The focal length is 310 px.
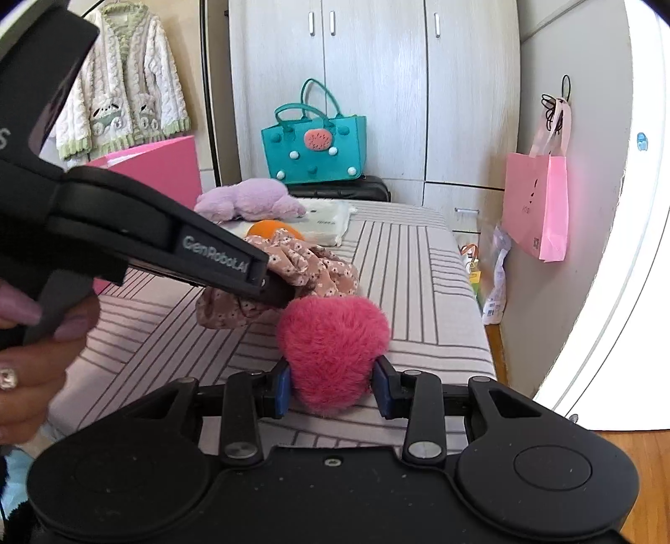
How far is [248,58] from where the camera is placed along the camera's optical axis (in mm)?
862

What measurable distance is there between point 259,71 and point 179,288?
1017 mm

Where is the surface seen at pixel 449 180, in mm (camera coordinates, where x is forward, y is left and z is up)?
(1019, -425, 397)

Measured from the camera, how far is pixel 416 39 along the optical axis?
0.752m

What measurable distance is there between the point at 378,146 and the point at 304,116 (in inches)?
10.92

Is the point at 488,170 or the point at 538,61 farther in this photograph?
the point at 488,170

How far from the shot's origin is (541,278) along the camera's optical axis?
2.410 ft

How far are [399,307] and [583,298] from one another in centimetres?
57.0

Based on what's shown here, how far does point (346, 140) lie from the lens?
84.5cm

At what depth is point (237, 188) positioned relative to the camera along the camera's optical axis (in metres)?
0.309

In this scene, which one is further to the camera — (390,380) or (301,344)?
(301,344)

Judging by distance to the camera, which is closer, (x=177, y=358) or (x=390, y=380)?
(x=390, y=380)

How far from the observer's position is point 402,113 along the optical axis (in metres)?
0.917

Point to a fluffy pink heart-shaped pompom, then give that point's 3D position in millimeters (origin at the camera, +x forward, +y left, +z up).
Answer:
(335,339), at (131, -2, -20)

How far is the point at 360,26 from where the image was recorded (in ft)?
2.478

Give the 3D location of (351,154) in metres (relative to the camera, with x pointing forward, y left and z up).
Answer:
(0.868, -0.061, 0.407)

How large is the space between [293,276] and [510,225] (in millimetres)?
871

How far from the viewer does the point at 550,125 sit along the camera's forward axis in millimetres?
571
